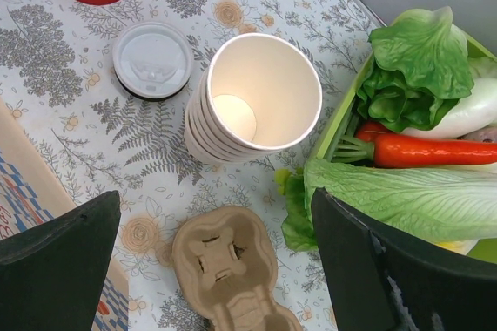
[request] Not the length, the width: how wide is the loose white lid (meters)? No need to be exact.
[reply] 0.09 m
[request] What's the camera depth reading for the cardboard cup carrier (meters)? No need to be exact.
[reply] 0.36 m
